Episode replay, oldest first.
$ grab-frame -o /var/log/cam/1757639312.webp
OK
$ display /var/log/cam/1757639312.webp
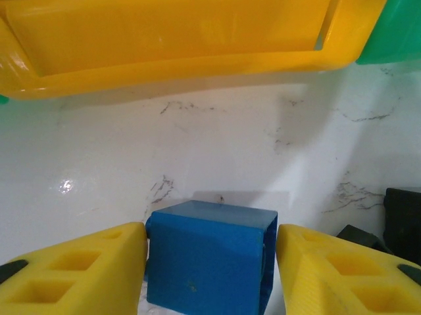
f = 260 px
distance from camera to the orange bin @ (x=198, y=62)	8 cm.
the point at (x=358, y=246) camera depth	7 cm.
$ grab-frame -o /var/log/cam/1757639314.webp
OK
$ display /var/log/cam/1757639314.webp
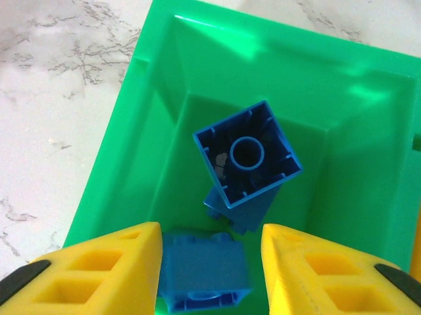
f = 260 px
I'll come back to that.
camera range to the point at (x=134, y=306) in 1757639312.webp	8 cm.
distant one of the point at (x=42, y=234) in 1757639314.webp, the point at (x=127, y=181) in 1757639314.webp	The point at (x=42, y=234) in 1757639314.webp.
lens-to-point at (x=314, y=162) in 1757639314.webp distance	17 cm.
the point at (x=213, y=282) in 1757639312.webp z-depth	8 cm.
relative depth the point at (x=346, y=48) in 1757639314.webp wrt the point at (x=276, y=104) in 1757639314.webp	-6 cm.
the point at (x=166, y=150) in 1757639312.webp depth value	12 cm.
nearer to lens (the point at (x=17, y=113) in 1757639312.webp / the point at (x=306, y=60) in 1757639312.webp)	The point at (x=306, y=60) in 1757639312.webp.
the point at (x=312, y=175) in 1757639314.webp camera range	17 cm.
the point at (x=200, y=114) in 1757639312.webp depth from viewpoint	12 cm.
